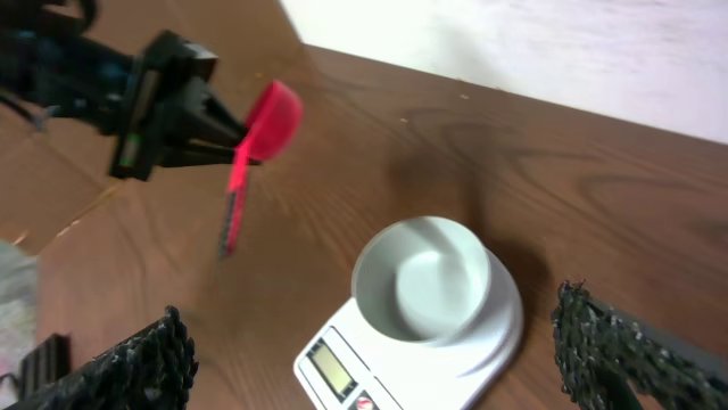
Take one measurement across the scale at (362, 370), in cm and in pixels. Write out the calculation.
Actual size ≈ 21.9 cm
Edges: (304, 389), (523, 313)
Size in the image = √((523 - 304)² + (389 - 313)²) = 232 px
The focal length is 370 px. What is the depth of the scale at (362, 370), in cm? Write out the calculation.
Depth = focal length · actual size / size in the image = 370 · 21.9 / 232 = 34.9 cm
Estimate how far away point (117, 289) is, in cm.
61.1
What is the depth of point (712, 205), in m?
0.337
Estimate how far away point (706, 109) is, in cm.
35.8
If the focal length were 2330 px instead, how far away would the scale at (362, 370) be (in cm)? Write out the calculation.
Depth = focal length · actual size / size in the image = 2330 · 21.9 / 232 = 219.9 cm
